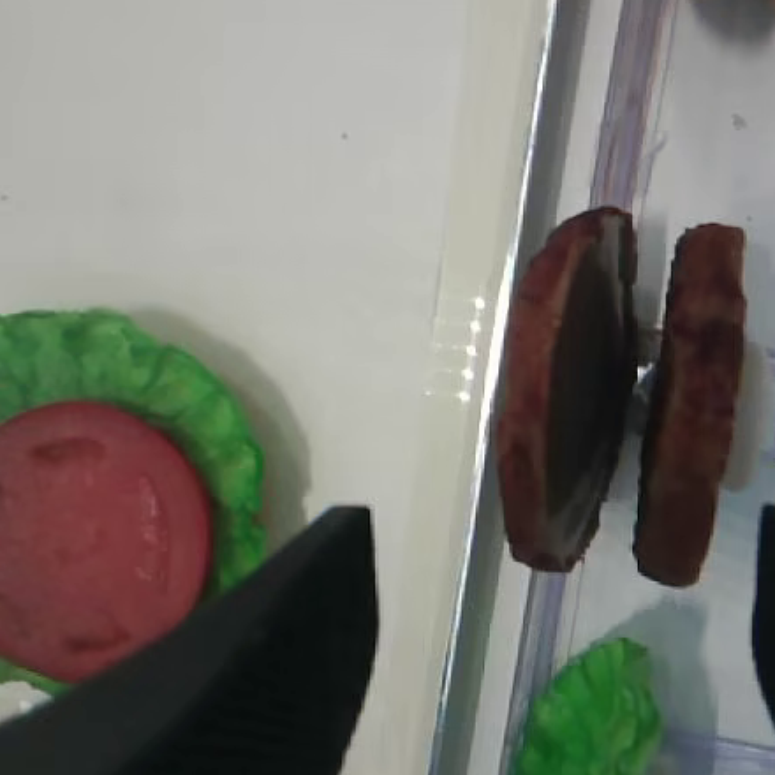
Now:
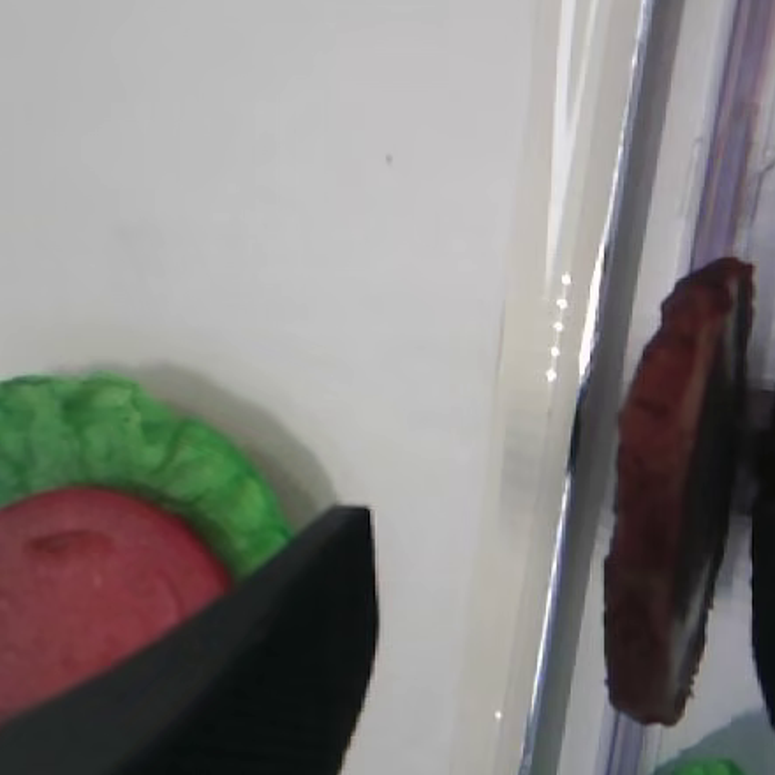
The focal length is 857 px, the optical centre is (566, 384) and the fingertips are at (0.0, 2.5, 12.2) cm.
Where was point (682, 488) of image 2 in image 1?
[551, 357]
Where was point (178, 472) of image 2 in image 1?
[161, 392]
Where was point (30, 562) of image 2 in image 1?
[31, 466]
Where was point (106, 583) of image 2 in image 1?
[97, 483]
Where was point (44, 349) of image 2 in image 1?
[48, 294]
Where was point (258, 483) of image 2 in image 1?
[228, 400]
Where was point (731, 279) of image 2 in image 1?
[606, 218]
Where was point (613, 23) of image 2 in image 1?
[531, 27]
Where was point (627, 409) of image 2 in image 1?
[514, 301]
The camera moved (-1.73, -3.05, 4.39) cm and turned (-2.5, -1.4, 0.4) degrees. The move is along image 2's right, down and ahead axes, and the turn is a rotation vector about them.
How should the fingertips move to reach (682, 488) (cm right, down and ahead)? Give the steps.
Same point in image 1: (551, 357)
Lens distortion: small
With the camera's turn undone = (551, 357) rotated by (2.5, 1.4, -0.4) degrees = (572, 320)
Parallax in y = 320 − 488 = -168 px
Pixels from centre = 320 − 384 = -64 px
Depth = (focal length × move down − pixels from centre × move ahead) / parallax = (857 × (-3.05) − (-64) × 4.39) / (-168) = (-2613.85 − (-280.96)) / (-168) = -2332.89 / (-168) = 13.9 cm
Right of the camera = (x − centre x) × depth / focal length = (682 − 566) × 13.9 / 857 = 1.9 cm
Down from the camera = (y − centre y) × depth / focal length = (488 − 384) × 13.9 / 857 = 1.7 cm
Offset = (right, down, depth) − fingertips = (1.9, 1.7, 13.9) − (0.0, 2.5, 12.2) = (1.9, -0.8, 1.7) cm
Would the fingertips close on that exact spot? no
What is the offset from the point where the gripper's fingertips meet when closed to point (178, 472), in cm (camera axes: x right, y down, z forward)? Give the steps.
Same point in image 1: (161, 392)
Lens distortion: small
With the camera's turn undone = (161, 392) rotated by (2.5, 1.4, -0.4) degrees = (186, 357)
Parallax in y = 357 − 472 = -115 px
Pixels from centre = 357 − 384 = -27 px
Depth = (focal length × move down − pixels from centre × move ahead) / parallax = (857 × (-3.05) − (-27) × 4.39) / (-115) = (-2613.85 − (-118.53)) / (-115) = -2495.32 / (-115) = 21.7 cm
Right of the camera = (x − centre x) × depth / focal length = (178 − 566) × 21.7 / 857 = -9.8 cm
Down from the camera = (y − centre y) × depth / focal length = (472 − 384) × 21.7 / 857 = 2.2 cm
Offset = (right, down, depth) − fingertips = (-9.8, 2.2, 21.7) − (0.0, 2.5, 12.2) = (-9.8, -0.3, 9.5) cm
Would the fingertips close on that exact spot? no
